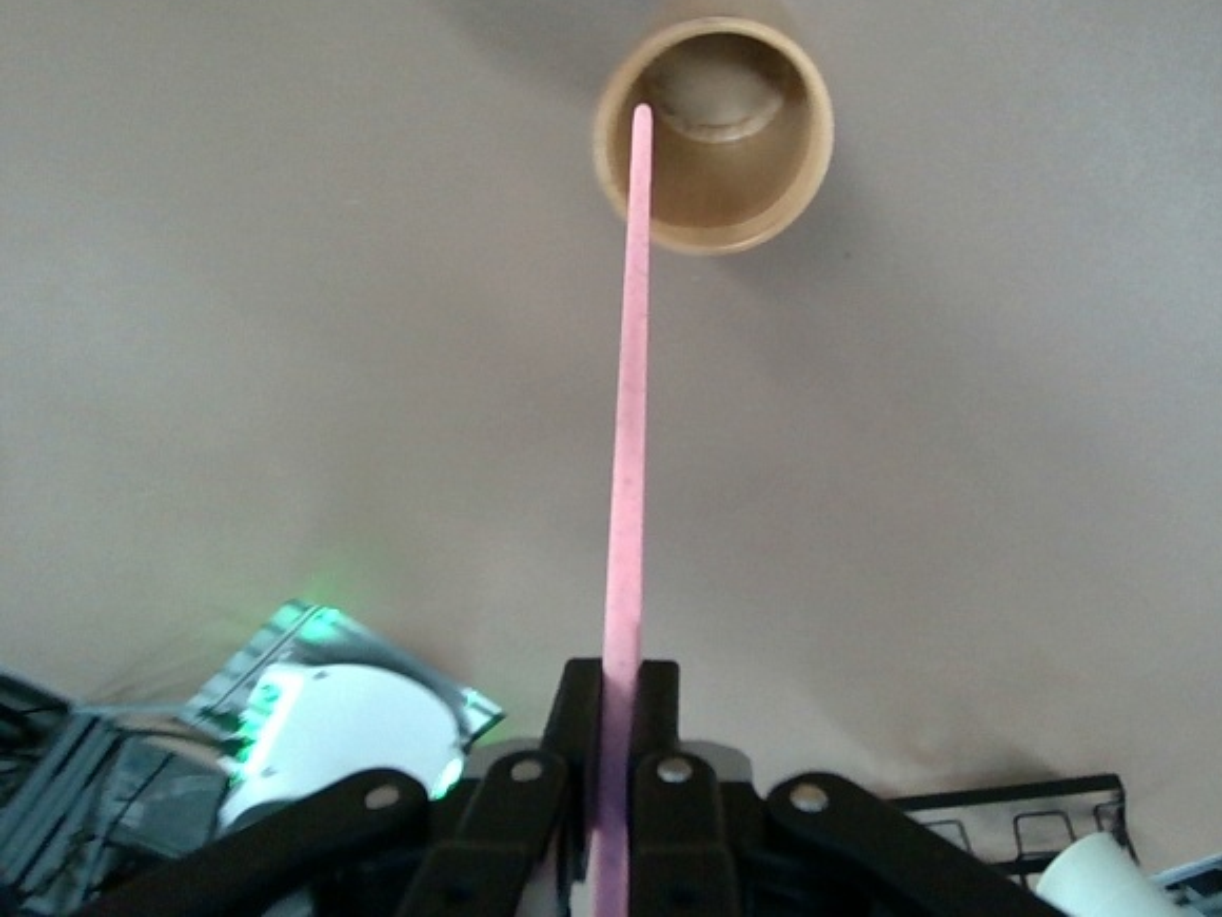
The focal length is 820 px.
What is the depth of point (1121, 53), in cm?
36.6
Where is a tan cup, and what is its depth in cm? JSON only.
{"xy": [738, 95], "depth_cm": 36.1}
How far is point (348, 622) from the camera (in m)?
0.608
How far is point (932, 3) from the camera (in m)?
0.358
